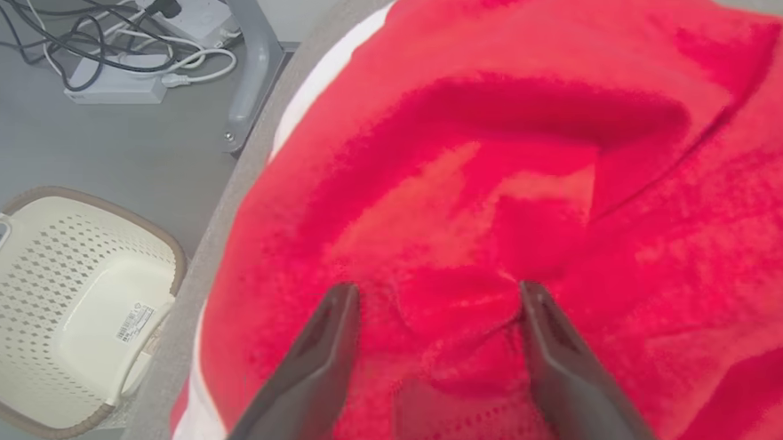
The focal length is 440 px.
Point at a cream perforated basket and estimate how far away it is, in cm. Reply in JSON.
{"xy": [40, 333], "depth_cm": 55.4}
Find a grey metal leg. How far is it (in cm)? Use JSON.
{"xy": [265, 51], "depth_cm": 66.0}
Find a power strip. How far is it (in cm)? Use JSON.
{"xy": [206, 24], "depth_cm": 83.1}
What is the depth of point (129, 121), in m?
0.759
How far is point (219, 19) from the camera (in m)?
0.834
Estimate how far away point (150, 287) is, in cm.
60.0
